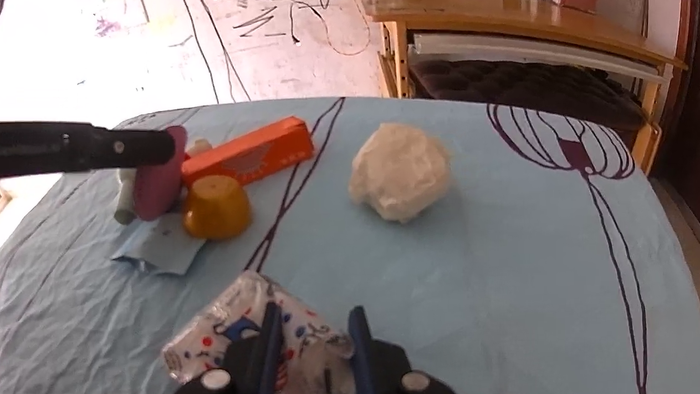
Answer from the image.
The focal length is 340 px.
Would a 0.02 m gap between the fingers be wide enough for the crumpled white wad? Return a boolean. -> false
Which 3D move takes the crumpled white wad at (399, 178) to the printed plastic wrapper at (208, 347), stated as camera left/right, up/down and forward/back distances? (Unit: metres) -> left: 0.082, down: 0.070 and back: 0.050
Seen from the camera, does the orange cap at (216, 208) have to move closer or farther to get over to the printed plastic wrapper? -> closer
